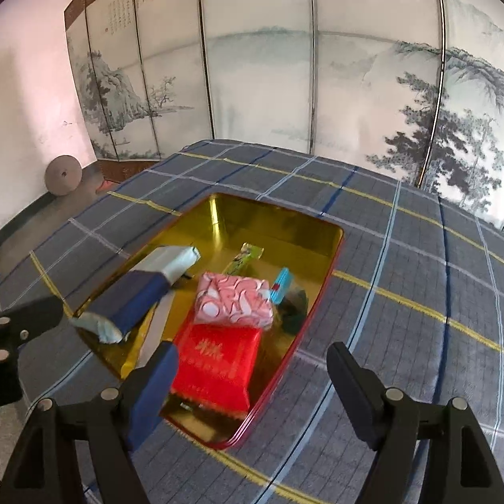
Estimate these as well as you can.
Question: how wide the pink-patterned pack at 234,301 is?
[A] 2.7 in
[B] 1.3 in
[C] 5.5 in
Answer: [B]

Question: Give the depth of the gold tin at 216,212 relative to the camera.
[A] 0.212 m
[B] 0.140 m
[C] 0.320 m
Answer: [C]

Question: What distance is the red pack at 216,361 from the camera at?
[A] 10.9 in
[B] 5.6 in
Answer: [B]

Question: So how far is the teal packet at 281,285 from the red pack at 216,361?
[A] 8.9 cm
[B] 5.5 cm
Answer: [A]

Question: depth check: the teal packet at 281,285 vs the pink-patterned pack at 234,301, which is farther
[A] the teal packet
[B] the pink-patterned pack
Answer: [A]

